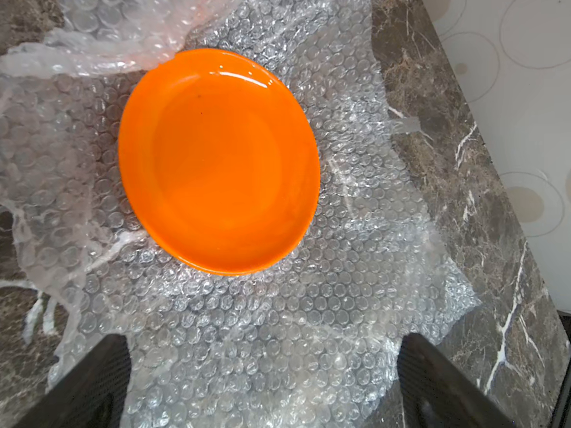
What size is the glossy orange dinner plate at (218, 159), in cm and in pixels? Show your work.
Physical span ≈ 15.0 cm
Opposite edges: (159, 65), (279, 260)
Apparent span = √((279 − 159)² + (260 − 65)²) = 229 px
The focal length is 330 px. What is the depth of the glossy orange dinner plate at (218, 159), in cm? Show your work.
Depth = focal length × physical span ÷ apparent span = 330 × 15.0 ÷ 229 = 21.6 cm
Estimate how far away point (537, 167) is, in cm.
48.8
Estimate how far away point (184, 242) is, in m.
0.21
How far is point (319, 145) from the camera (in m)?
0.30
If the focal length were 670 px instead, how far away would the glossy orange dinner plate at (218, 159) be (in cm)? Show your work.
Depth = focal length × physical span ÷ apparent span = 670 × 15.0 ÷ 229 = 43.9 cm
